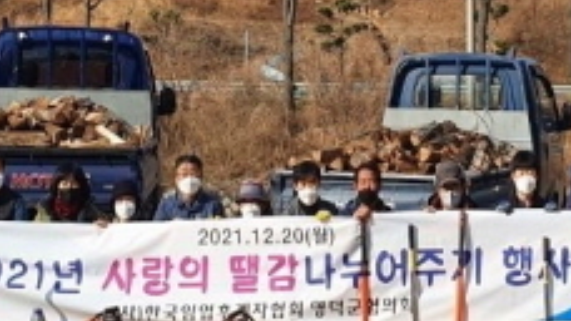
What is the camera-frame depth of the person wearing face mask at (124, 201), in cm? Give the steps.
Edge pixels: (126, 180), (126, 222)
Actual span across the line of sight ≈ 34.9 cm
Span in the image = 222 - 180 = 42 px
Focal length ≈ 1630 px
Depth = focal length · actual span / span in the image = 1630 · 34.9 / 42 = 1354.5 cm
